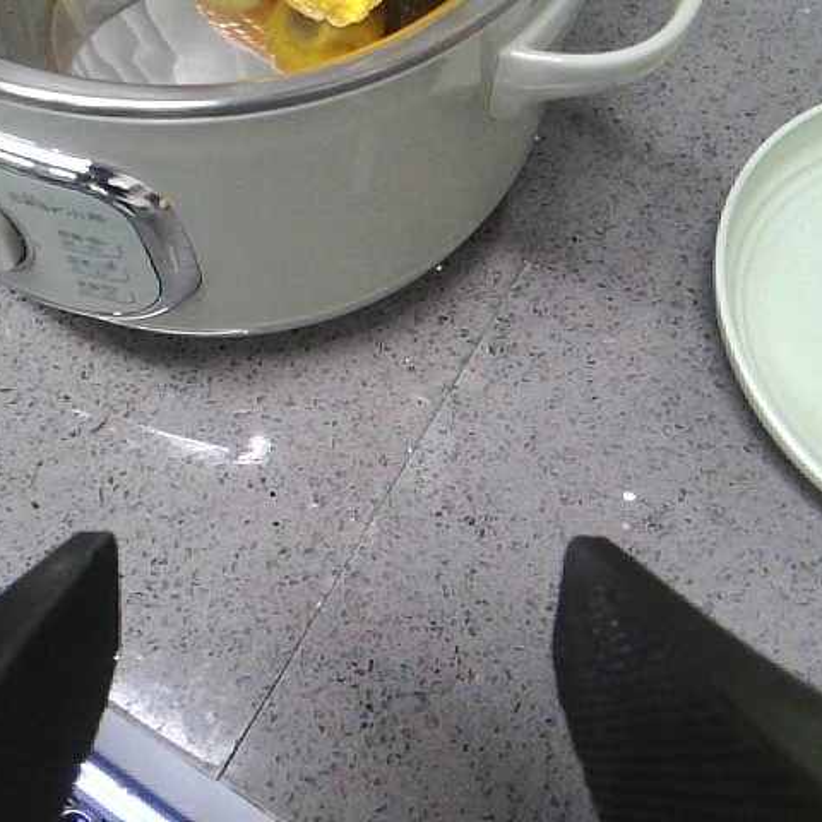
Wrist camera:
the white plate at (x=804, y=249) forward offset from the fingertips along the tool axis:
23.1 centimetres
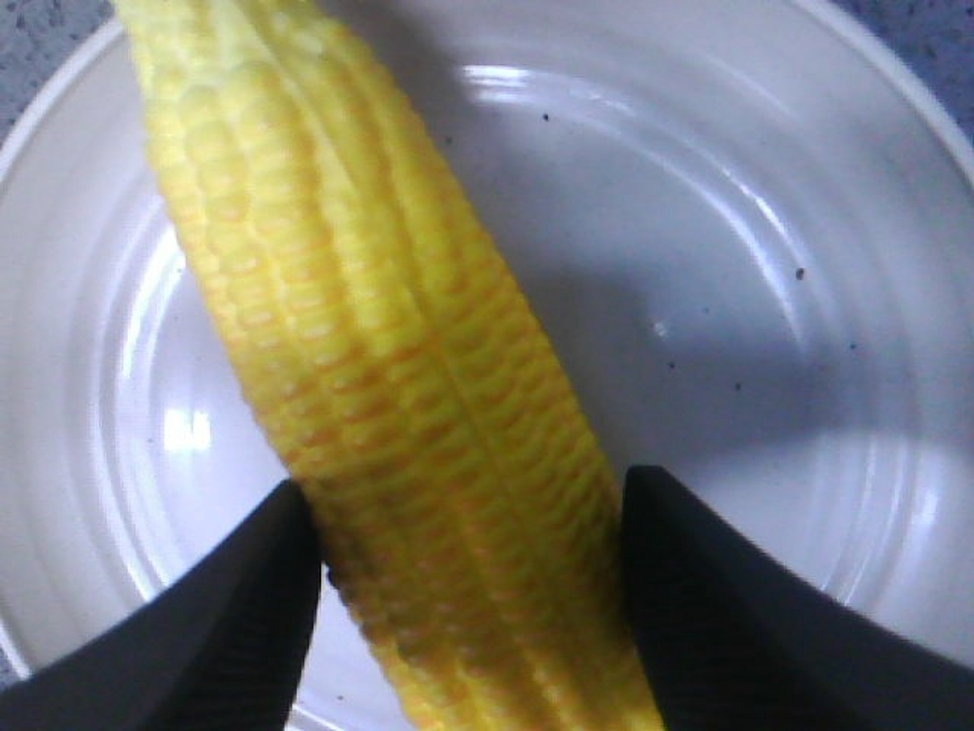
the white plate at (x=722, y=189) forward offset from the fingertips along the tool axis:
3.7 centimetres
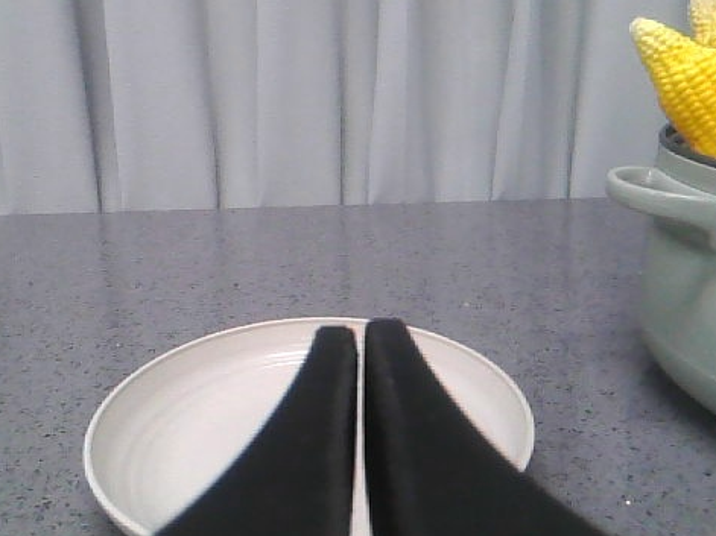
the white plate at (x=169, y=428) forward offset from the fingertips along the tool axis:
19.4 centimetres
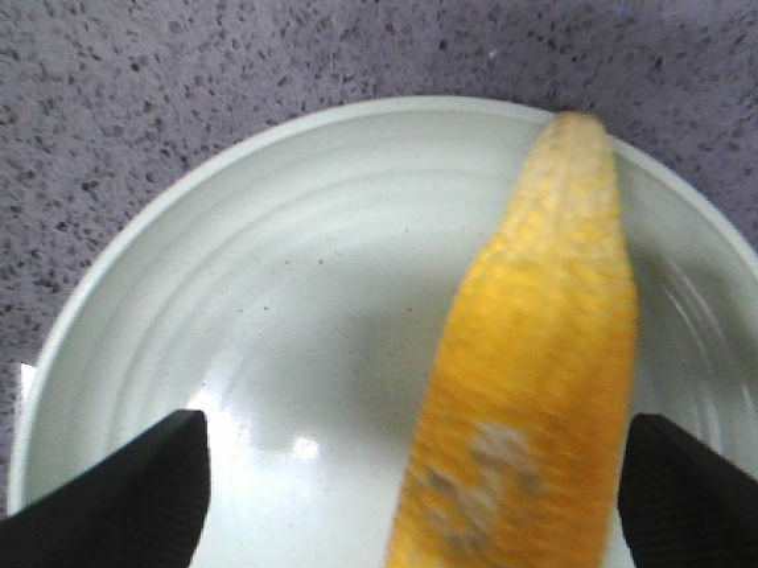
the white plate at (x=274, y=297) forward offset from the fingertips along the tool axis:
6.7 centimetres
